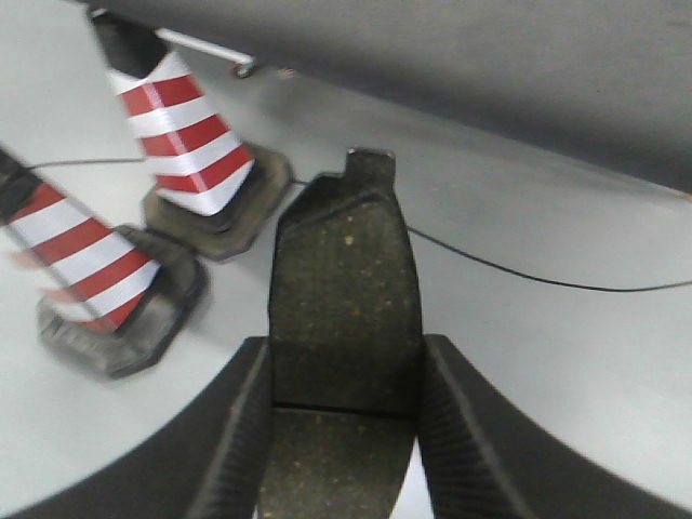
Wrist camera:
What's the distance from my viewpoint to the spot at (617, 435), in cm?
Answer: The depth is 111.9 cm.
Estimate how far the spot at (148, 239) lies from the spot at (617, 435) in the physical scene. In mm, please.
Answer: Around 1194 mm.
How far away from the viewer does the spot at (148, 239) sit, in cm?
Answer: Estimated at 141.4 cm.
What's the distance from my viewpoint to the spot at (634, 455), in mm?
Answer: Around 1095 mm.
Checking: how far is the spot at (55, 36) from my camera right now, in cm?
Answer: I'd say 204.3 cm.
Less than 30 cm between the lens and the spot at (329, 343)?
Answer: Yes
